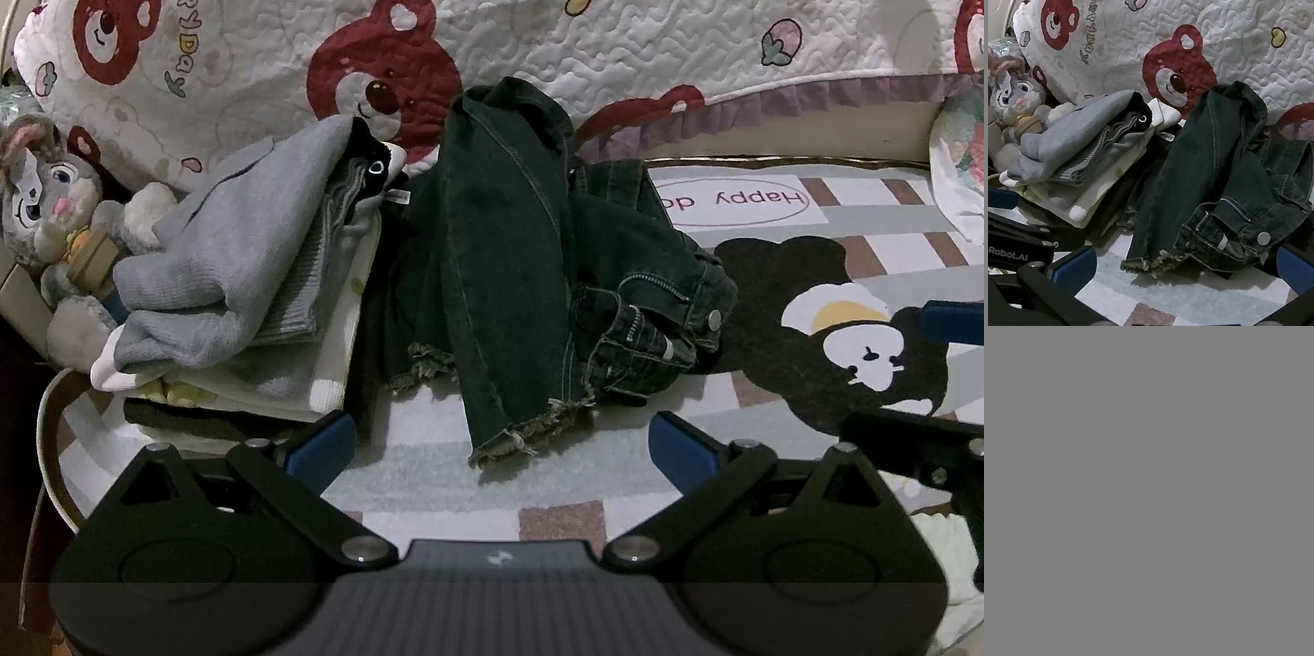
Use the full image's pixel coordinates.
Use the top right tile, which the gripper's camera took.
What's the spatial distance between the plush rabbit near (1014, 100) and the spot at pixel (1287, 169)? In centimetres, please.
78.6 cm
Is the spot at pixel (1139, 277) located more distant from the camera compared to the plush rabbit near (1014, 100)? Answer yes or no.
No
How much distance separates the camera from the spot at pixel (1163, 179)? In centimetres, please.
47.4 cm
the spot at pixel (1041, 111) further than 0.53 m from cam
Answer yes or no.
Yes
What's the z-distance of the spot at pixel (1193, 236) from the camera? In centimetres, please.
33.5 cm
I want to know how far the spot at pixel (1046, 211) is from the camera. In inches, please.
20.4 in
